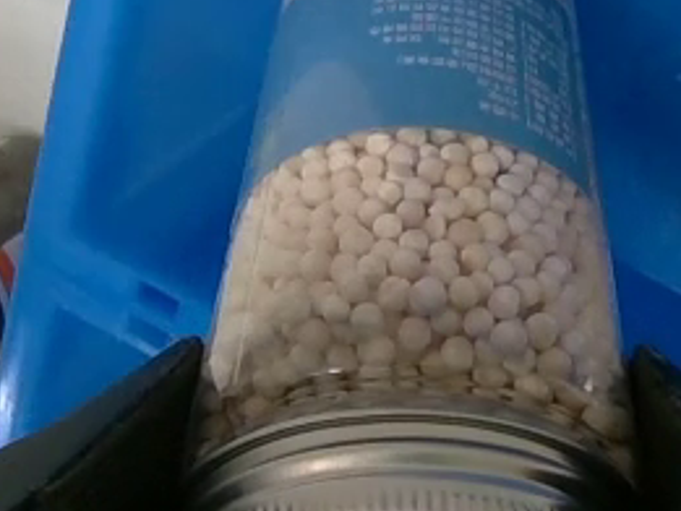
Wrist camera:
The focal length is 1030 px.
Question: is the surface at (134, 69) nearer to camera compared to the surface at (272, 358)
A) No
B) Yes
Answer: A

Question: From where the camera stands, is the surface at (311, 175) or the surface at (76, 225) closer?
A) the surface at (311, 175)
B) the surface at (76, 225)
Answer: A

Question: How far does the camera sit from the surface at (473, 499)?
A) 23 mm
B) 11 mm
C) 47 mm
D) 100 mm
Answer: D

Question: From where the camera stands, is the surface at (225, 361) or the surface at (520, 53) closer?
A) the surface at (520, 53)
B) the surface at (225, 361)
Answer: B

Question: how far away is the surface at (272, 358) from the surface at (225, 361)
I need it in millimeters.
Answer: 9 mm

